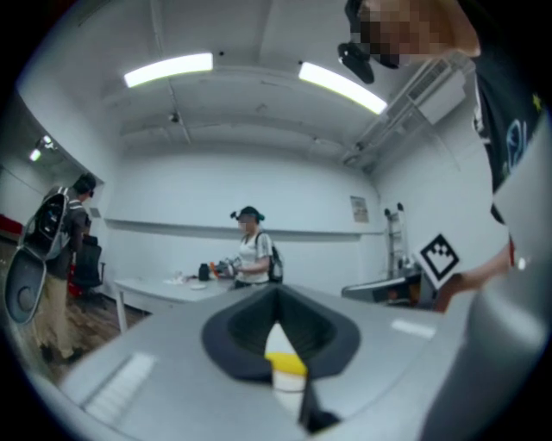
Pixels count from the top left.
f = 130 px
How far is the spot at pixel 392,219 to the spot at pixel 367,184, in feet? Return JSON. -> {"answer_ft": 3.2}
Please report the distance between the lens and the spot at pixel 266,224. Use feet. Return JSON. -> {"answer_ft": 6.2}
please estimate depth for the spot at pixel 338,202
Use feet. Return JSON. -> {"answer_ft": 7.5}
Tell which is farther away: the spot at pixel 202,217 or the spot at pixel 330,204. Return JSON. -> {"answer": "spot at pixel 330,204"}
